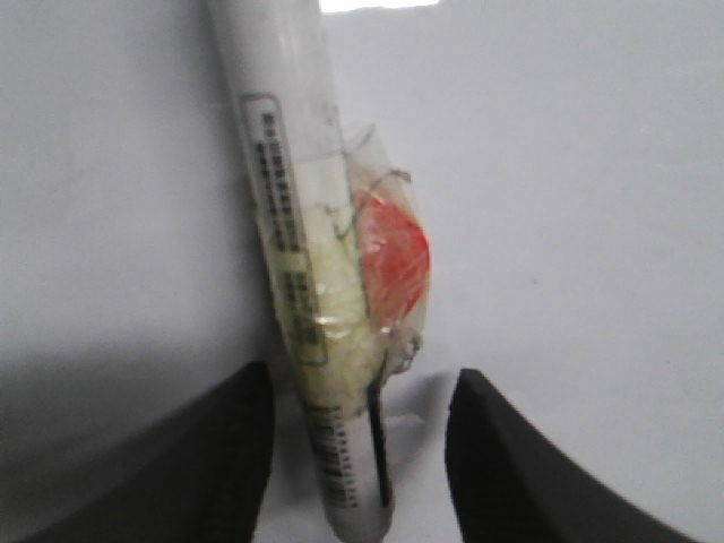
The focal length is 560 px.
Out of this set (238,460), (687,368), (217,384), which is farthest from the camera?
(687,368)

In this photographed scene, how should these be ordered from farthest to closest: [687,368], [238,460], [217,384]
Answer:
[687,368], [217,384], [238,460]

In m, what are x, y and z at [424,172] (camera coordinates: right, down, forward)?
(0.012, -0.014, 0.104)

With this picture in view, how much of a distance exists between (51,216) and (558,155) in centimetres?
9.1

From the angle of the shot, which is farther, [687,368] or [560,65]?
[687,368]

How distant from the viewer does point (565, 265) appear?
0.120 m

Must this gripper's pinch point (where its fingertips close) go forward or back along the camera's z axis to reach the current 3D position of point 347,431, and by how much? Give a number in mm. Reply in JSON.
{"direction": "back", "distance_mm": 19}

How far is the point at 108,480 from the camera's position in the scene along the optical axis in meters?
0.115

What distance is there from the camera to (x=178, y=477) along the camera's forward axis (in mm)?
73

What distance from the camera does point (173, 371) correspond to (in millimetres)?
109

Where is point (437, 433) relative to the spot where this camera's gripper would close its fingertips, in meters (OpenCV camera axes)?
(0.018, 0.010, 0.014)

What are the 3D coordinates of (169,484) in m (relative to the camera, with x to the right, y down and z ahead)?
(-0.025, 0.030, 0.071)

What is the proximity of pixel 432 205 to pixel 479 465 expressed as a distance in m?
0.047

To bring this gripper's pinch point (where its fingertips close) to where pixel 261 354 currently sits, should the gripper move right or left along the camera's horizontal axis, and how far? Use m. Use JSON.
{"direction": "left", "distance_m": 0.020}

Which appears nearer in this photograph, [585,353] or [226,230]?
[226,230]

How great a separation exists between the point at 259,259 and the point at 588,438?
98 millimetres

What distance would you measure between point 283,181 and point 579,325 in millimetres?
83

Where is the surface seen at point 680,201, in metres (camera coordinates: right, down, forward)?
(0.068, -0.010, 0.121)

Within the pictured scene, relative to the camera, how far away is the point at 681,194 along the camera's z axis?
12.0 cm

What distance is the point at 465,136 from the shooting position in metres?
0.103

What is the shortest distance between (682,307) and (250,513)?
4.20 inches

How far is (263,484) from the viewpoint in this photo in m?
0.105

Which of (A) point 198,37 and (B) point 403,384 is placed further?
(B) point 403,384

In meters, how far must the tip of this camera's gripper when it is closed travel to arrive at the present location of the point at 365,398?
0.022

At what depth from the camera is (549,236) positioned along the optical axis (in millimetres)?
116

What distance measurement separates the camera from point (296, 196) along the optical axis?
0.080 meters

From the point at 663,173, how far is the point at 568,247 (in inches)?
0.96
